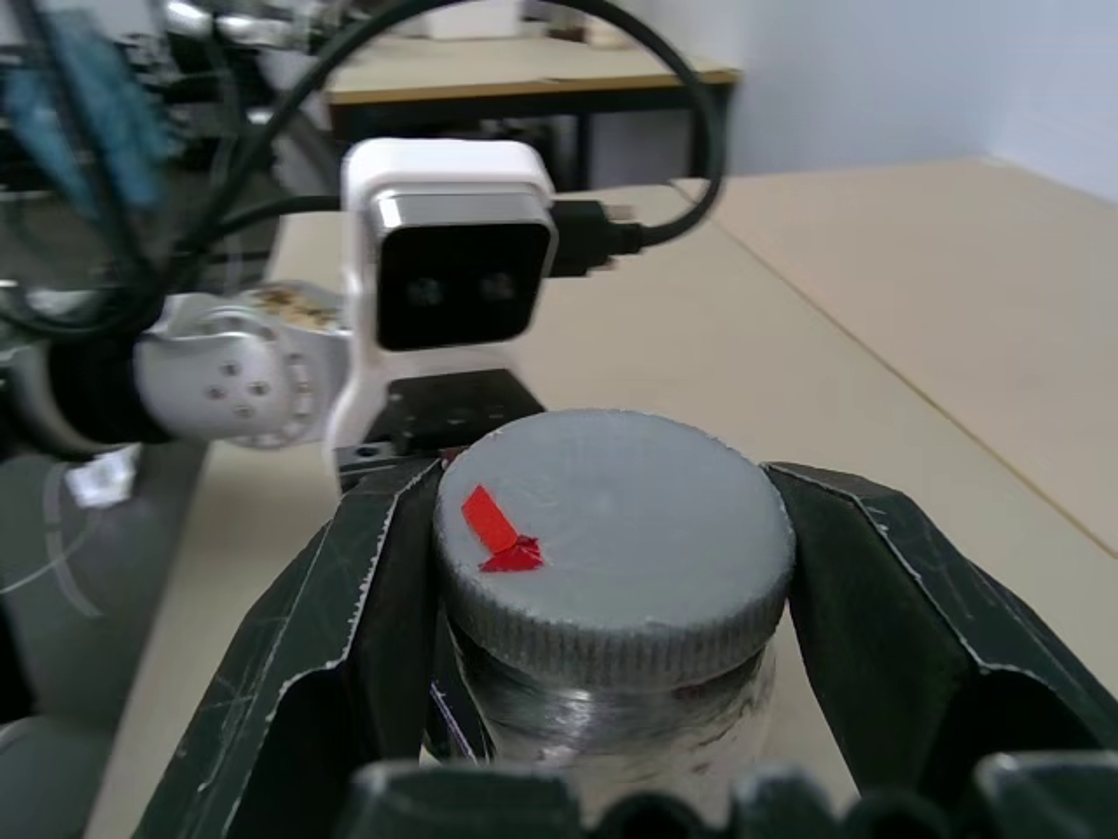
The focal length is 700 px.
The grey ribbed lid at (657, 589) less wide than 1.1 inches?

no

